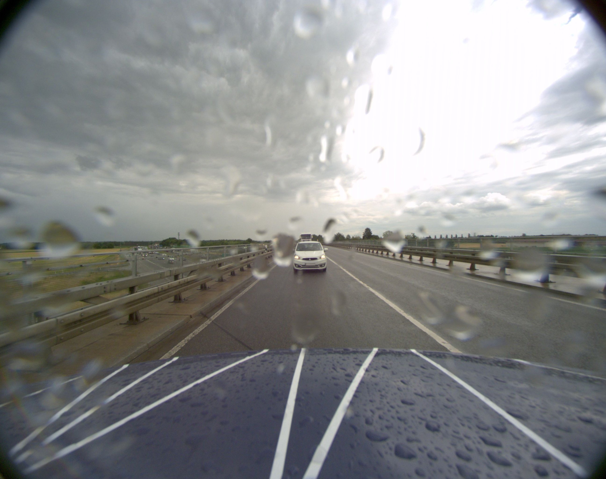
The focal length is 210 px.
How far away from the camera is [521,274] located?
6591 millimetres

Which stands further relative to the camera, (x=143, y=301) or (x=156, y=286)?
(x=156, y=286)

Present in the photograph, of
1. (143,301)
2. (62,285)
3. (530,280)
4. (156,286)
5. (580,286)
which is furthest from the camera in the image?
(62,285)

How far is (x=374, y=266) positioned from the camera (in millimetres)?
12305

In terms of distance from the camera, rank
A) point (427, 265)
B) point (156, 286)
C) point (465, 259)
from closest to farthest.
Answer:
1. point (156, 286)
2. point (465, 259)
3. point (427, 265)

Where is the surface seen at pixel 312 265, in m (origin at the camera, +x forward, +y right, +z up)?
(9.70, 0.39, -1.08)

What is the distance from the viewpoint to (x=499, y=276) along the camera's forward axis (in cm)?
770

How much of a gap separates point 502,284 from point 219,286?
931 centimetres

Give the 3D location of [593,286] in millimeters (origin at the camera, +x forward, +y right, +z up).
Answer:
(4906, 6669, -1025)

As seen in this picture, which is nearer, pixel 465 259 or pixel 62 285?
pixel 465 259

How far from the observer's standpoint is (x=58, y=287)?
153 feet

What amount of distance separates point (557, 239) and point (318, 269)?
9.72m

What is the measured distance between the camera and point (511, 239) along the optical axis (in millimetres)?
10501

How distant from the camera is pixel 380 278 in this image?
28.8 feet

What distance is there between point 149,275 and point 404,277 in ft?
28.9

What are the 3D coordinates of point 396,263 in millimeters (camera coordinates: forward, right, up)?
(13423, 5841, -1361)

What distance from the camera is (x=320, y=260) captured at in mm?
10487

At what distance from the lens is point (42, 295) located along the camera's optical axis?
3902cm

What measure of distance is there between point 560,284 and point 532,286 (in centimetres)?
92

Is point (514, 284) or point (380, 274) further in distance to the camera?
point (380, 274)

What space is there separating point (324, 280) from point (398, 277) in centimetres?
310

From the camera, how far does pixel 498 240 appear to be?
36.8 ft

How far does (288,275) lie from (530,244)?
11.1 meters
